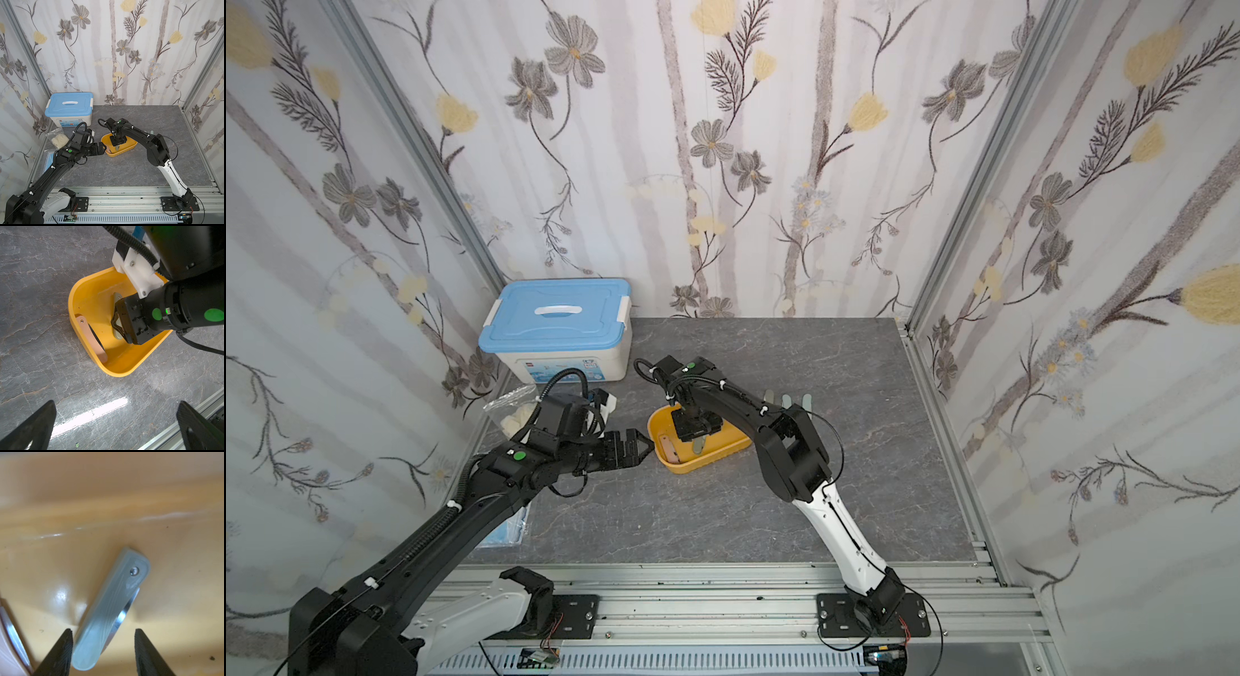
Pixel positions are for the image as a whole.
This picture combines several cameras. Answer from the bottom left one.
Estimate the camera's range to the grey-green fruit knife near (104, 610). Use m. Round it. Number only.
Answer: 0.09
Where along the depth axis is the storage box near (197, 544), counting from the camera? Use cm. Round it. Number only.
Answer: 9
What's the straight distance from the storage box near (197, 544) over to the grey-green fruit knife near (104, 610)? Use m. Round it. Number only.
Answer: 0.08
